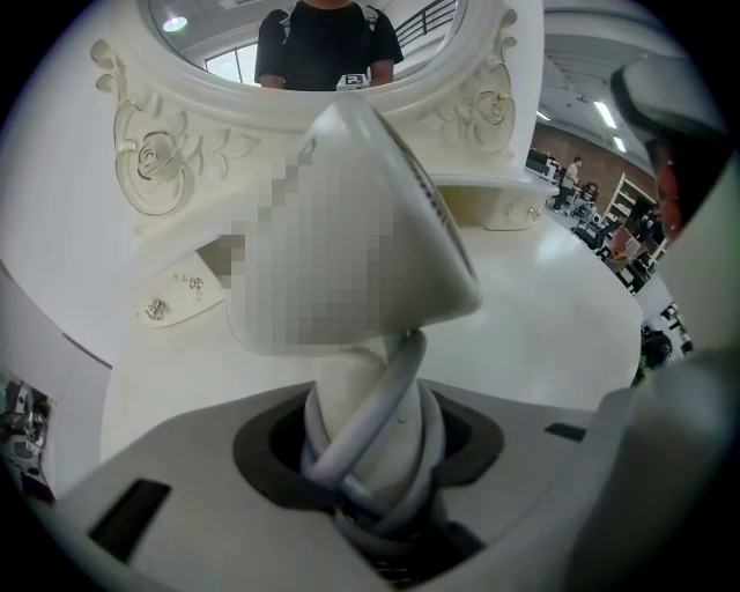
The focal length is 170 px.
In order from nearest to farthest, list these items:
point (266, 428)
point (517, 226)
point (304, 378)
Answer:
point (266, 428)
point (304, 378)
point (517, 226)

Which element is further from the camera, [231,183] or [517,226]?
[517,226]

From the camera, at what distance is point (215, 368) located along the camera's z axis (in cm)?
13.0

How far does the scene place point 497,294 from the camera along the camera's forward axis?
17.9 centimetres

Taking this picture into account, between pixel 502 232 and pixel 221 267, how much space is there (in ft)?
1.31

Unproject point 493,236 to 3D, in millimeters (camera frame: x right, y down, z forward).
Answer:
(196, -92, 238)

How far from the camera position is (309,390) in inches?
3.33

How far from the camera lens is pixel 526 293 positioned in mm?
178

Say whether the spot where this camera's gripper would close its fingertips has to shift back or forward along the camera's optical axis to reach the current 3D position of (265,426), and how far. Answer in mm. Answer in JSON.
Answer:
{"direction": "back", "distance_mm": 56}

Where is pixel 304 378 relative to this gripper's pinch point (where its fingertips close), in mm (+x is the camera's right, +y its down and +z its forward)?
(-64, 19, 24)

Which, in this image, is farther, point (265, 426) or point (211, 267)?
point (211, 267)

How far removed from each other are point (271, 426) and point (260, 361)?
104 mm

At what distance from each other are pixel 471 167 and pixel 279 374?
16.57 inches

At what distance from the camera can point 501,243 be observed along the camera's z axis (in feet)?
0.75

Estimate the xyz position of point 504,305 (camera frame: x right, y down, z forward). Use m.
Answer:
(0.152, 0.014, 0.170)

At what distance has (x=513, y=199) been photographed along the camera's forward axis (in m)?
0.20

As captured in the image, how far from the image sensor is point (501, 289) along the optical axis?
0.598 ft

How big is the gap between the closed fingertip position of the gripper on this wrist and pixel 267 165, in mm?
272

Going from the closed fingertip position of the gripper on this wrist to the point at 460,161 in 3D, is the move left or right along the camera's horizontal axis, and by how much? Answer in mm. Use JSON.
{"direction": "right", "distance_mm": 151}

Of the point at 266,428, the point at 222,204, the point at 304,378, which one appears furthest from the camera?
the point at 222,204

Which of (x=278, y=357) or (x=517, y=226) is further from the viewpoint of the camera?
(x=517, y=226)

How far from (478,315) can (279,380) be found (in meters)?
0.20

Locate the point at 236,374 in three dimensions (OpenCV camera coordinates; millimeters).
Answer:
(-125, 75, 130)

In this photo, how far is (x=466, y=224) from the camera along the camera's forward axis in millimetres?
254

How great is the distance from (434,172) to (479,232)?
141 millimetres

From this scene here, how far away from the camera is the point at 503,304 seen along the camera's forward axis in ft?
0.56

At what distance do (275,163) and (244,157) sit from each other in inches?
1.66
